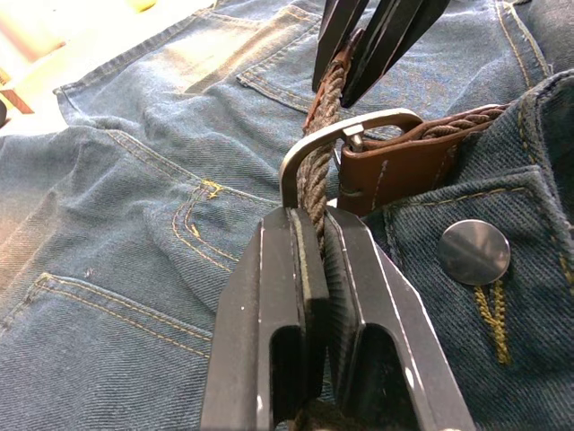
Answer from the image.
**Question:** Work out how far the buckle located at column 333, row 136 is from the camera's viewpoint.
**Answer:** 90 millimeters.

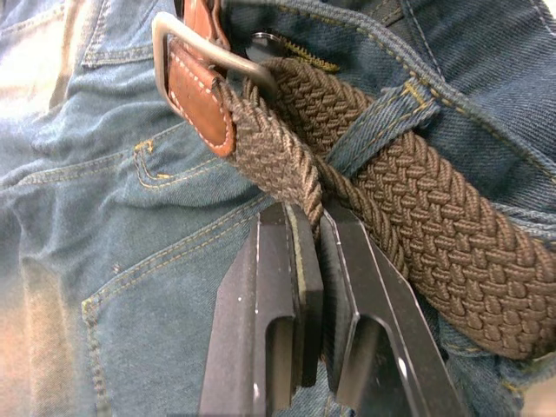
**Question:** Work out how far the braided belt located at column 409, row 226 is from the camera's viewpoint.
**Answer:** 90 millimeters.

